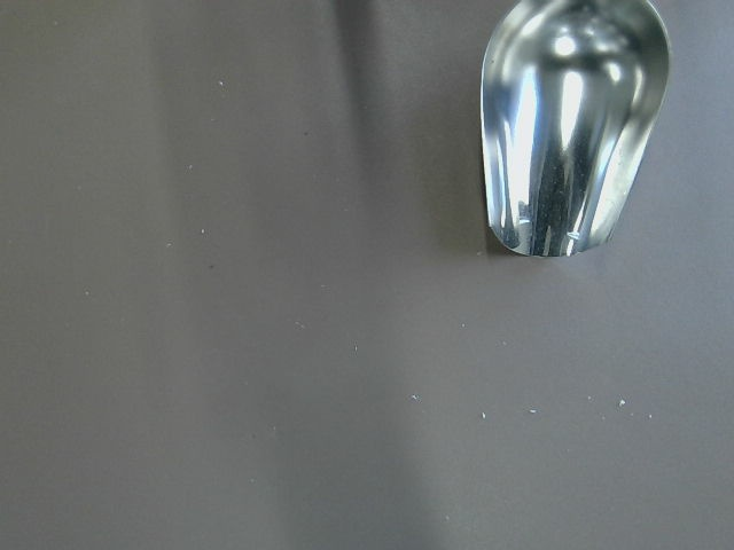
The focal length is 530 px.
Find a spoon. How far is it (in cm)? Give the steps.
Pixel: (575, 80)
Edge pixels: (483, 128), (651, 128)
Size in pixels = 651 - 483 = 168 px
Actual size ~ 8.9 cm
Distance = focal length * actual size / size in pixels = 530 * 8.9 / 168 = 28.1 cm
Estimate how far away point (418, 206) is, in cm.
32.4
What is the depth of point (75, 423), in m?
0.344
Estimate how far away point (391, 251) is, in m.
0.325
